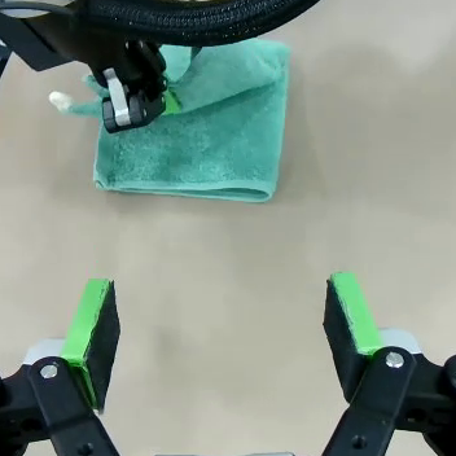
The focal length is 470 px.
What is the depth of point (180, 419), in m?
0.322
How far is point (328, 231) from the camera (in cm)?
38.6
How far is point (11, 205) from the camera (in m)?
0.426
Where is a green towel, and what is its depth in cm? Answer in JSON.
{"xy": [215, 149], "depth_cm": 42.2}
